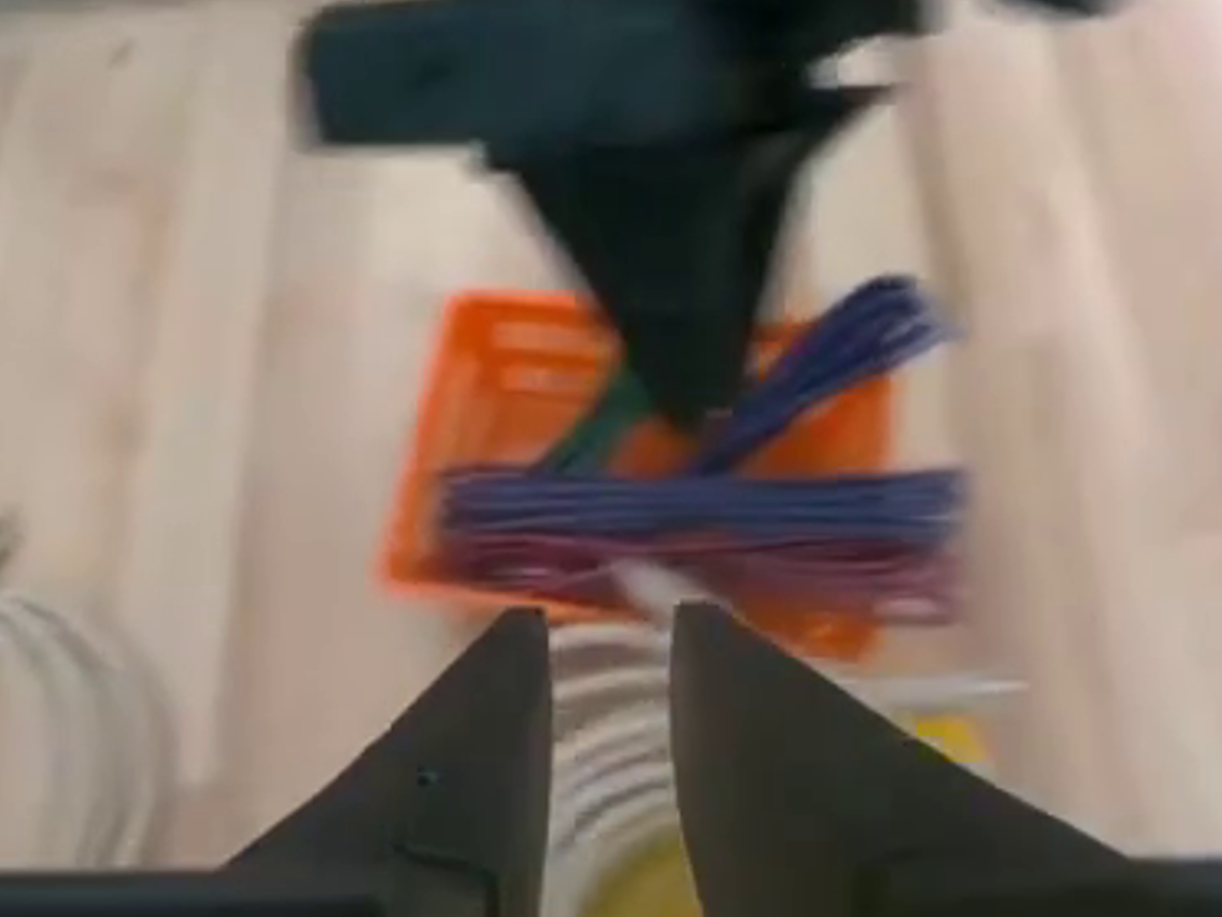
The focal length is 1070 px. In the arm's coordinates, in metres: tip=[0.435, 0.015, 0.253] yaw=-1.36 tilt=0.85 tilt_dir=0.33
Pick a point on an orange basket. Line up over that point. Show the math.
Orange basket: at (527, 350)
Where the gripper would land: (661, 888)
Offset right in the picture ≈ -0.037 m
Offset up in the picture ≈ 0.184 m
Picture right, in the arm's axes = (cos(yaw), sin(yaw)) = (cos(-1.36), sin(-1.36)) = (0.209, -0.978)
Picture up, in the arm's axes = (-sin(yaw), cos(yaw)) = (0.978, 0.209)
Move = offset right × picture right + offset up × picture up = -0.037 × (0.209, -0.978) + 0.184 × (0.978, 0.209) = (0.172, 0.075) m
Goal = tip + move = (0.435, 0.015) + (0.172, 0.075) = (0.607, 0.090) m
Length of the move = √(0.172² + 0.075²) = 0.188 m
Lined up before the move (within 0.02 m)? 0.188 ≥ 0.02, so no
